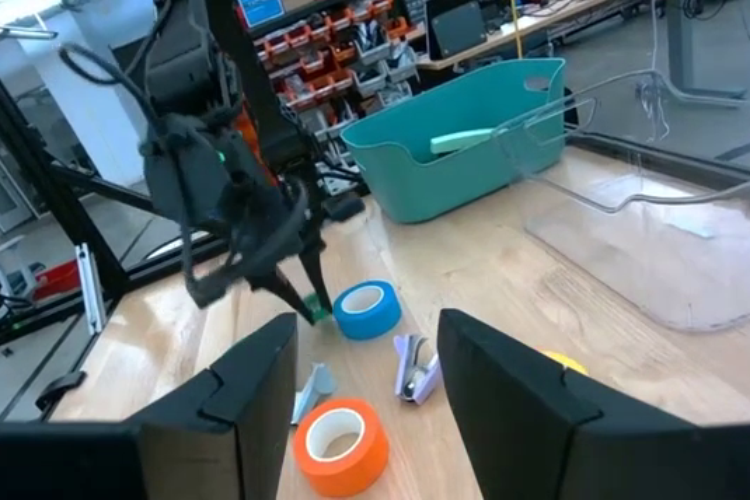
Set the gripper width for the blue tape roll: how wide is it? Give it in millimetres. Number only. 59
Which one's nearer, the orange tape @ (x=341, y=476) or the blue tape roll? orange tape
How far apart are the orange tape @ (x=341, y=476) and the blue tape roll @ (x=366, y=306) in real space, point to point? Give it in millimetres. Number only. 194
